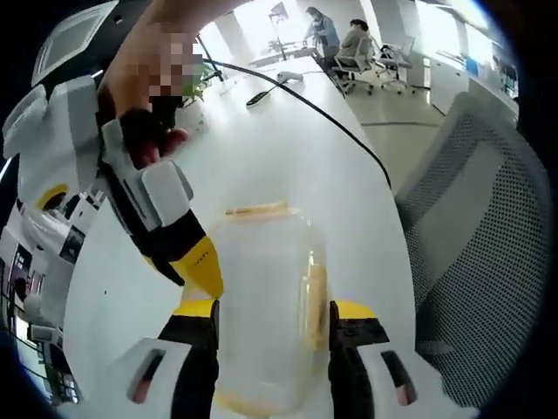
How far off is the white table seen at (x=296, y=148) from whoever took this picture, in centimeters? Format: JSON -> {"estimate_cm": 33.7}
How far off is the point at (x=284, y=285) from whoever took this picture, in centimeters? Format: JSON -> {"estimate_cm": 20.0}
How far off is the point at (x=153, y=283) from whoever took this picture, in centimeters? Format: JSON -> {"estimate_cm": 25.8}
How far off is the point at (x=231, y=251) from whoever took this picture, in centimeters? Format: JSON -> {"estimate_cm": 24.8}
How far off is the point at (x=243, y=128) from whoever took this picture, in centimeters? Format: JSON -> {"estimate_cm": 47.0}
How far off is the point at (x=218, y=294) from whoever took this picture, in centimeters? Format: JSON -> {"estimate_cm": 11.9}
